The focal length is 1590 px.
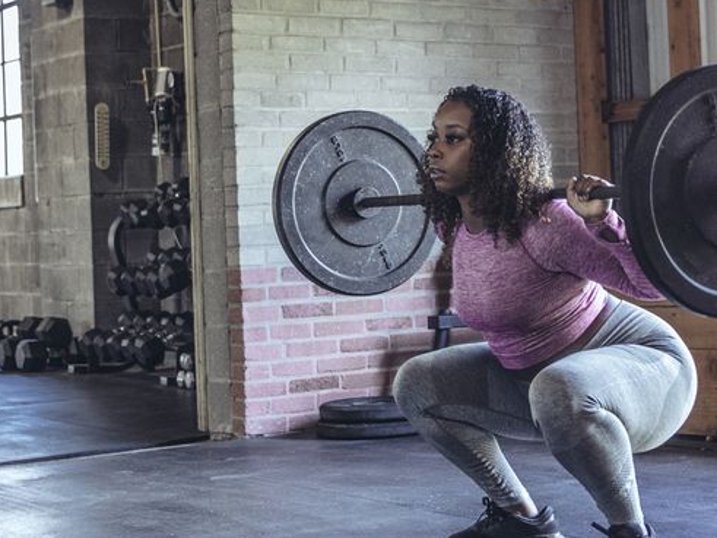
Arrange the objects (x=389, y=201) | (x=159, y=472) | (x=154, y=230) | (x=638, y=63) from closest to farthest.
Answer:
(x=389, y=201) < (x=159, y=472) < (x=638, y=63) < (x=154, y=230)

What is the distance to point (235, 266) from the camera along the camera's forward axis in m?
6.44

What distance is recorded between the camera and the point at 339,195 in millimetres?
4495

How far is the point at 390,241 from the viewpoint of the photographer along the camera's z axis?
460cm

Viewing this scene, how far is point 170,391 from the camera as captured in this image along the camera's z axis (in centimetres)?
864

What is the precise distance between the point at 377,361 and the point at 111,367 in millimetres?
3600

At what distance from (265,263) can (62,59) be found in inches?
174

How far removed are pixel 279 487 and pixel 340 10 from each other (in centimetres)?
227

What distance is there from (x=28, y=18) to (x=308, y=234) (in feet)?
23.0

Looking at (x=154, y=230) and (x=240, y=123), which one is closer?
(x=240, y=123)

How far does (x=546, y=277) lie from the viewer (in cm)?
361

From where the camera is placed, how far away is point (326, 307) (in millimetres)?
6597

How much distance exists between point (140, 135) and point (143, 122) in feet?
0.28

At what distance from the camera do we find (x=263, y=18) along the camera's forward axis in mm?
6415

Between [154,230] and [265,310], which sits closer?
[265,310]

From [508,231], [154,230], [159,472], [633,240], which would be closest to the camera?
[633,240]

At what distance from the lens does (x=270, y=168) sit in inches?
253

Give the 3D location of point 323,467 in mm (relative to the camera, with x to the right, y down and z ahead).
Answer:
(-118, 689, 5588)

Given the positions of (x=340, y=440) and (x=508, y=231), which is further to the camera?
(x=340, y=440)

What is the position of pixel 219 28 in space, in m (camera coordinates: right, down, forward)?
(-0.54, -0.95, 6.41)

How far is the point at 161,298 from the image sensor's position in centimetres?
945

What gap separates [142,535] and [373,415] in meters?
1.90

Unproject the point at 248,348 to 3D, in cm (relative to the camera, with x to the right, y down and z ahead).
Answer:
(-43, 32, 644)
